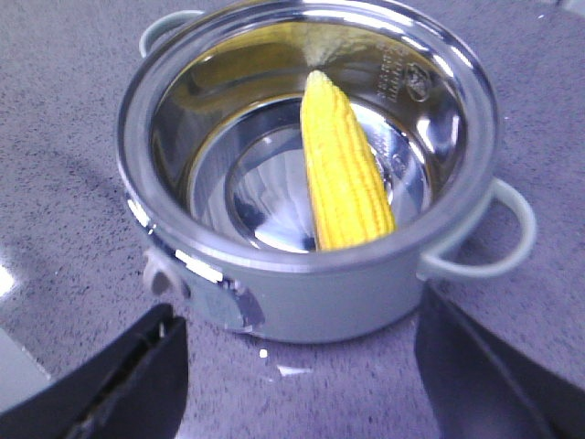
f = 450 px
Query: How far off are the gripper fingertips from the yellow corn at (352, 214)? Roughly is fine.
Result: 0.16 m
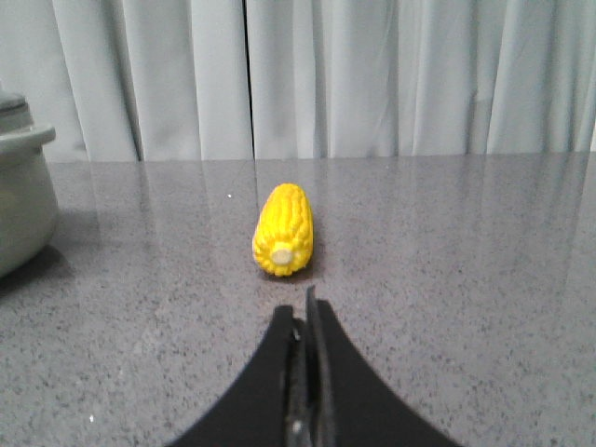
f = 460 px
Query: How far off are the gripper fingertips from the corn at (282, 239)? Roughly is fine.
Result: 0.25 m
